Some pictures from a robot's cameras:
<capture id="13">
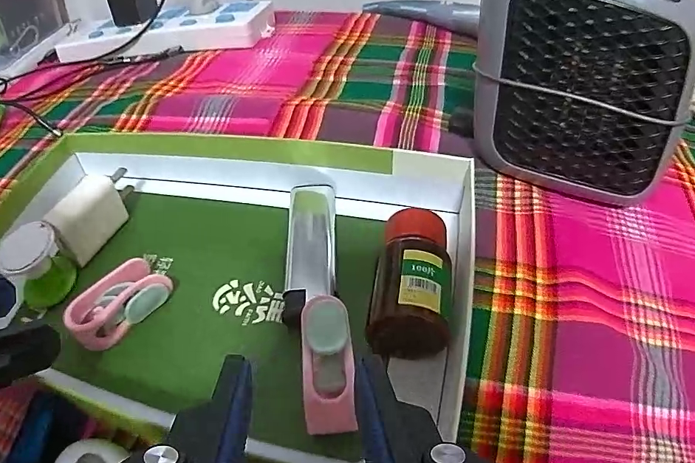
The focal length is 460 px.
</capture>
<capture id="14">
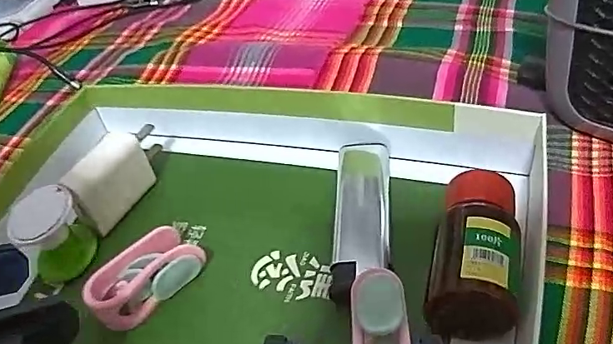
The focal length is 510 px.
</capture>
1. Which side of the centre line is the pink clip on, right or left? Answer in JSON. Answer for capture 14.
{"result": "left"}
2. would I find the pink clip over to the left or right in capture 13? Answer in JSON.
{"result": "left"}
